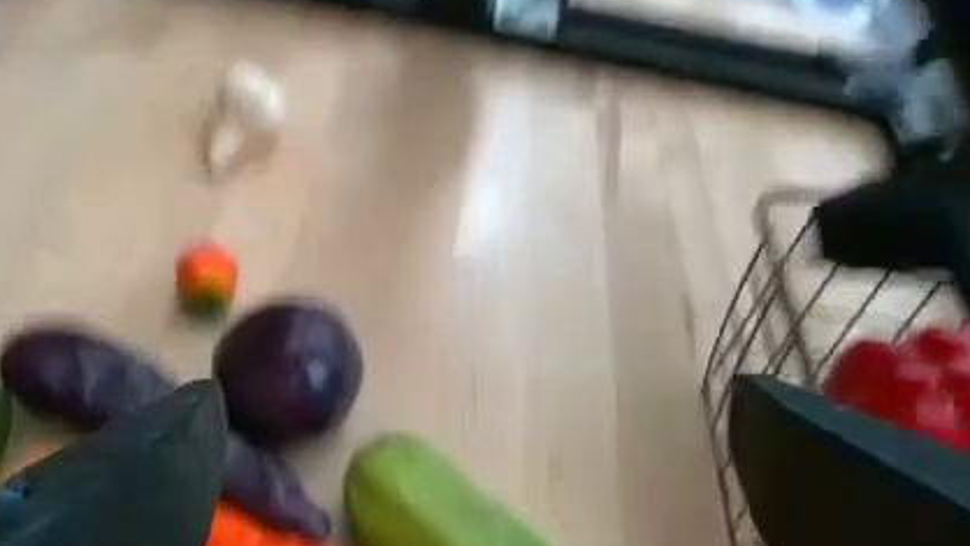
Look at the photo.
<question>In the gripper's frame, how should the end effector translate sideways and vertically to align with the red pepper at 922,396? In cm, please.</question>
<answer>right 23.7, down 11.3</answer>
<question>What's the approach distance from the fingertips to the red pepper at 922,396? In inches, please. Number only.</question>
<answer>8.6</answer>
